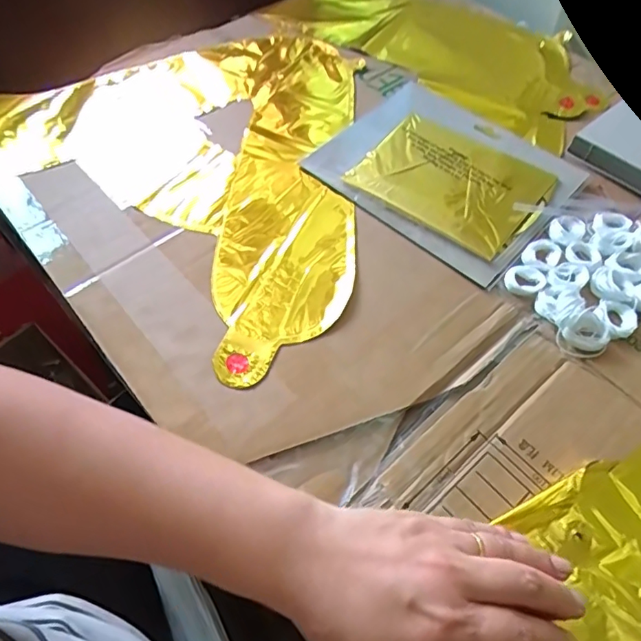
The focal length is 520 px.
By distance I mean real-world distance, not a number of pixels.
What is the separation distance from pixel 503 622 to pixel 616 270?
0.273 meters

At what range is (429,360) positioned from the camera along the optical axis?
36.1cm

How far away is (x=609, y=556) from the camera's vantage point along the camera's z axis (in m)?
0.294

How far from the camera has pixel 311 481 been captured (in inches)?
12.68

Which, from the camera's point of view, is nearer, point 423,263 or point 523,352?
point 523,352

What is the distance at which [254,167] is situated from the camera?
0.473 m

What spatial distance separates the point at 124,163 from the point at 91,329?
251 millimetres

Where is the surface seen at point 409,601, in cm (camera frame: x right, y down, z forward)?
(4.0, 12.5, 23.4)

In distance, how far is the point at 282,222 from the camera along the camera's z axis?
431 millimetres

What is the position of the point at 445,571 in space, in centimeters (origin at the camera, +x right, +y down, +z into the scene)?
(5.7, 11.6, 24.1)

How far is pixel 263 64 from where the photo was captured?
0.585m

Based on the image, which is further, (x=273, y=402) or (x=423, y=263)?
(x=423, y=263)

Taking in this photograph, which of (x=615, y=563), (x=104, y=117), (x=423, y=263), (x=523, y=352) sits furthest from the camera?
(x=104, y=117)

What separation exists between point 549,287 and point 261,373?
0.726ft

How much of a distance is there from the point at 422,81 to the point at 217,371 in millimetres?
396

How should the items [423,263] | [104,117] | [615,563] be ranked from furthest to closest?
[104,117], [423,263], [615,563]

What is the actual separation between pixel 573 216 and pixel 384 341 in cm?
20.6

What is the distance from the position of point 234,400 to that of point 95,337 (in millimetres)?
116

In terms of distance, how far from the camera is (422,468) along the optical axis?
0.324m

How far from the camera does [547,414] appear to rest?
0.341m

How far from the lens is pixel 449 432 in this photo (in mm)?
335

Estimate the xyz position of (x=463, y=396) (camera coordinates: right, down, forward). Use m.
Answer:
(0.096, 0.051, 0.349)
